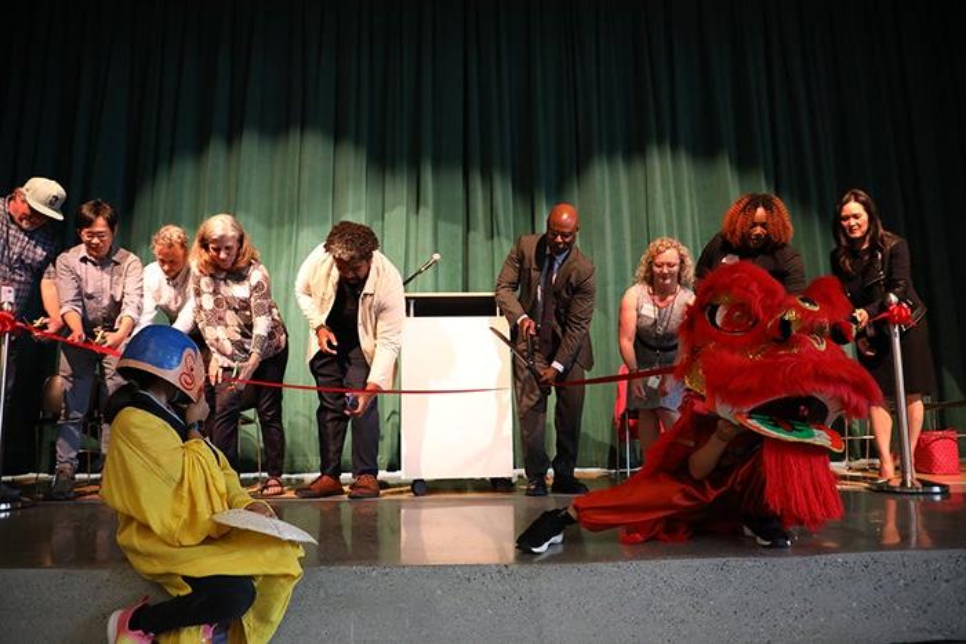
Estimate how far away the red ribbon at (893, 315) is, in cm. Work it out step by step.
Edges: (873, 318), (914, 323)
Physical size ~ 19.4 cm
Size in pixels = sqrt((914 - 873)**2 + (323 - 318)**2) = 41 px
Focal length ~ 800 px
Depth = focal length * physical size / size in pixels = 800 * 19.4 / 41 = 378.5 cm
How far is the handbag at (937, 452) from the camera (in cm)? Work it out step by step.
Edges: (937, 430), (937, 476)
Physical size ~ 27.2 cm
Size in pixels = 476 - 430 = 46 px
Depth = focal length * physical size / size in pixels = 800 * 27.2 / 46 = 473.0 cm
